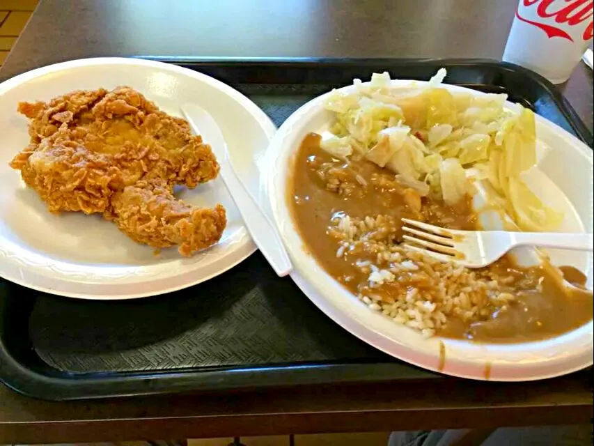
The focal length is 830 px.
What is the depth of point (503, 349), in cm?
53.0
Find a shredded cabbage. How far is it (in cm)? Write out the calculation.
Location: (441, 141)
Edges: (328, 100), (558, 212)
Size in pixels = √((558 - 328)² + (212 - 100)²) = 256 px
True size ≈ 20.2 cm
Depth = focal length · true size / size in pixels = 830 · 20.2 / 256 = 65.5 cm
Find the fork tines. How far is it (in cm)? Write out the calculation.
Location: (429, 239)
Edges: (402, 228), (458, 253)
Size in pixels = √((458 - 402)² + (253 - 228)²) = 61 px
True size ≈ 4.3 cm
Depth = focal length · true size / size in pixels = 830 · 4.3 / 61 = 58.5 cm
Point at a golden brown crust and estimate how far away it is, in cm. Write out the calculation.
Location: (119, 164)
Edges: (19, 110), (225, 221)
Size in pixels = √((225 - 19)² + (221 - 110)²) = 234 px
True size ≈ 17.9 cm
Depth = focal length · true size / size in pixels = 830 · 17.9 / 234 = 63.5 cm
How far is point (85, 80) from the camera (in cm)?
73.6
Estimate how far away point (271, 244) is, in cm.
58.7
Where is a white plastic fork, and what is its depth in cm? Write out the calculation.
Location: (484, 243)
Edges: (406, 243), (591, 243)
Size in pixels = 591 - 406 = 185 px
True size ≈ 12.9 cm
Depth = focal length · true size / size in pixels = 830 · 12.9 / 185 = 57.9 cm
